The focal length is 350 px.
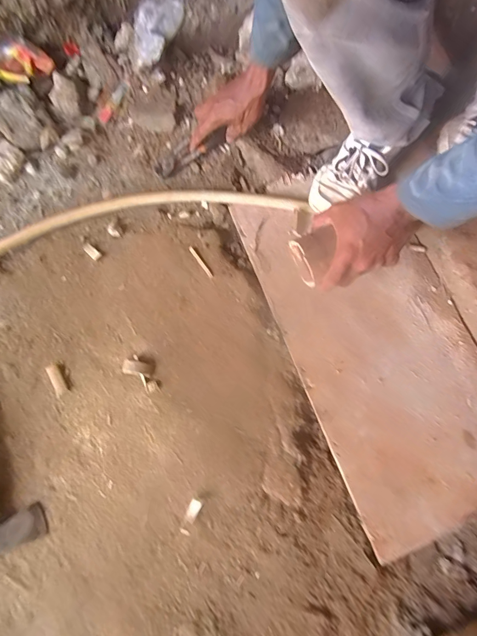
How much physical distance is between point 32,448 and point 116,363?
0.17m

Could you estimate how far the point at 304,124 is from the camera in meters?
0.67

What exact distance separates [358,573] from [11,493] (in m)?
0.53

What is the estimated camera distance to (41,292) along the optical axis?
0.62 metres

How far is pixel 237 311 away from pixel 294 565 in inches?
15.31

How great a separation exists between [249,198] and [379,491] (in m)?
0.52

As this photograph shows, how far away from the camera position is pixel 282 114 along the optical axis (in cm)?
66.7

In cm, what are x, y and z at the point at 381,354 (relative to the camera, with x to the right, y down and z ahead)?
(24.1, 6.0, 58.7)

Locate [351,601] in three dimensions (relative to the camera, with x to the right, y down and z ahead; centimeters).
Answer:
(16.6, 41.3, 53.3)

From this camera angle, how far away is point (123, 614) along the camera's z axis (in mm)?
520

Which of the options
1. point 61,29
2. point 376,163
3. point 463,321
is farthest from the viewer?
point 61,29

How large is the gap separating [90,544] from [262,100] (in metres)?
0.71

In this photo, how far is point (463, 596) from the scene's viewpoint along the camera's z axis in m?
0.54

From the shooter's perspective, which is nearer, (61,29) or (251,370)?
(251,370)

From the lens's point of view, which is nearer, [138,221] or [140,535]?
[140,535]

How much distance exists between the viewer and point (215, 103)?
57.3 centimetres

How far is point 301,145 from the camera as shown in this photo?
0.67 m

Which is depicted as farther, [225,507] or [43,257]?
[43,257]

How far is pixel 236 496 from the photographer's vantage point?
54.6 cm

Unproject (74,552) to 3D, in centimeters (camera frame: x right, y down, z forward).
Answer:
(-23.1, 33.2, 53.2)

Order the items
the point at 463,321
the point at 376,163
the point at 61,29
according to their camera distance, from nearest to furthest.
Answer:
the point at 376,163 → the point at 463,321 → the point at 61,29

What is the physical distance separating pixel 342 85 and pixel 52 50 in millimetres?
715

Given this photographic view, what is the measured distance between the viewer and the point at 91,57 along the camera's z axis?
67.6 cm
